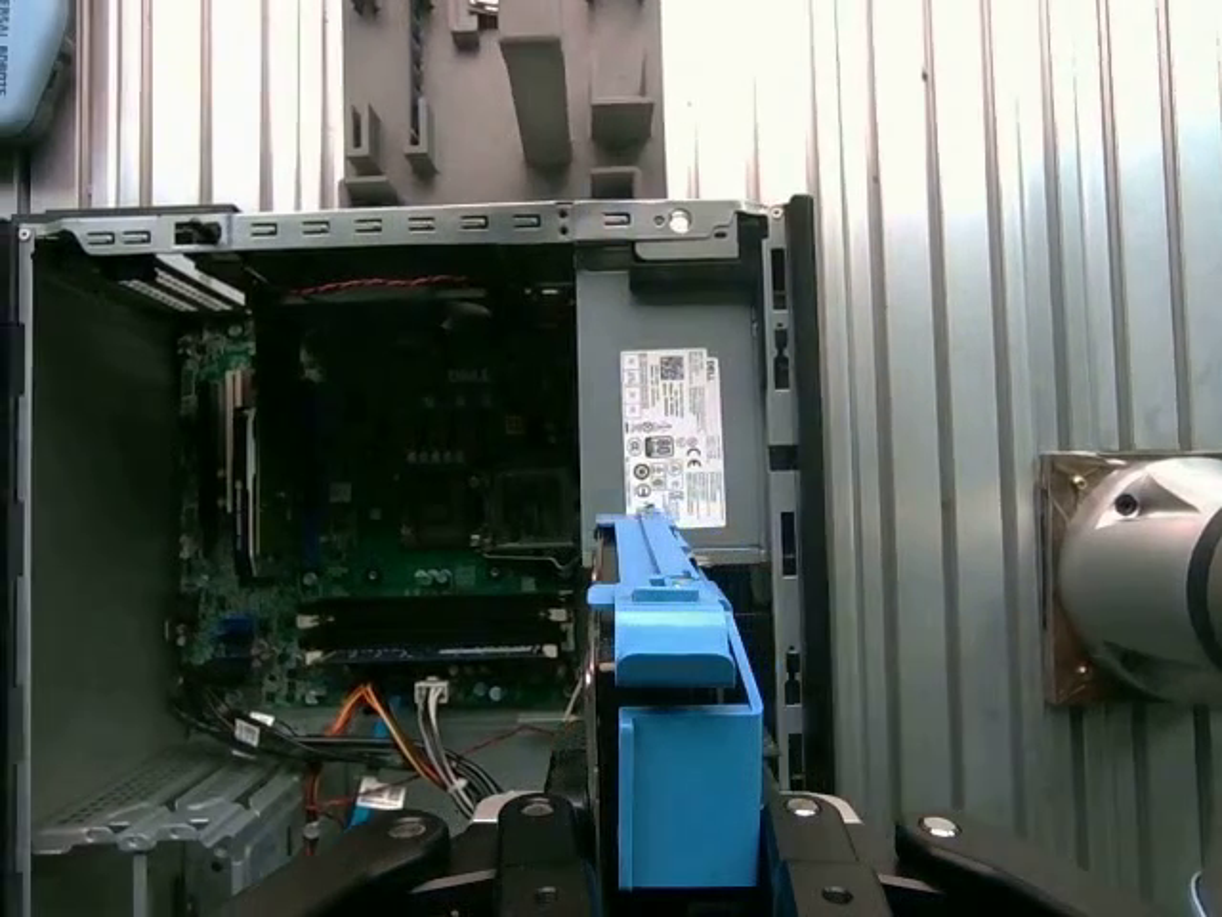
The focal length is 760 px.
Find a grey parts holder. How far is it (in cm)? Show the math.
Position in the image: (503, 134)
Edge pixels: (346, 103), (661, 103)
Span in the image = 661 − 346 = 315 px
Physical span ≈ 20.6 cm
Depth = focal length × physical span ÷ span in the image = 760 × 20.6 ÷ 315 = 49.7 cm
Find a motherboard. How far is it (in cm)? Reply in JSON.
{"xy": [379, 449], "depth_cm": 46.6}
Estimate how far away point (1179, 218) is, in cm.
49.7
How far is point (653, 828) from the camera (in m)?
0.108
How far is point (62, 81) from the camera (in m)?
0.486
